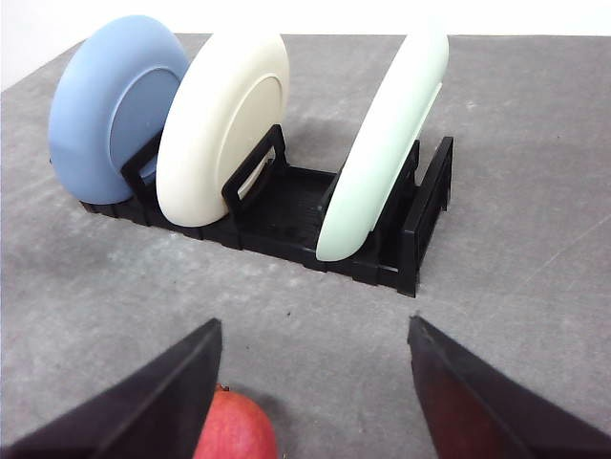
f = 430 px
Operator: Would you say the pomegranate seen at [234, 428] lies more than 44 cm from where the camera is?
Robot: No.
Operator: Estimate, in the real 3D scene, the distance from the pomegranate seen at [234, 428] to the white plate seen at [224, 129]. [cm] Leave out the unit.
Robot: 21.1
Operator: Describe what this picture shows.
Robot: Three plates stand in a black rack on a grey surface, with a round red object between two dark gripper fingers in the foreground.
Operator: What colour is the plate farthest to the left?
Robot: The plate farthest to the left is blue.
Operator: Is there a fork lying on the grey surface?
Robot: No, there is no fork on the surface.
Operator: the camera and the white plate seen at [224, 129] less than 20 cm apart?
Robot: No.
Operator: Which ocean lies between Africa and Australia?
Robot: The Indian Ocean lies between Africa and Australia.
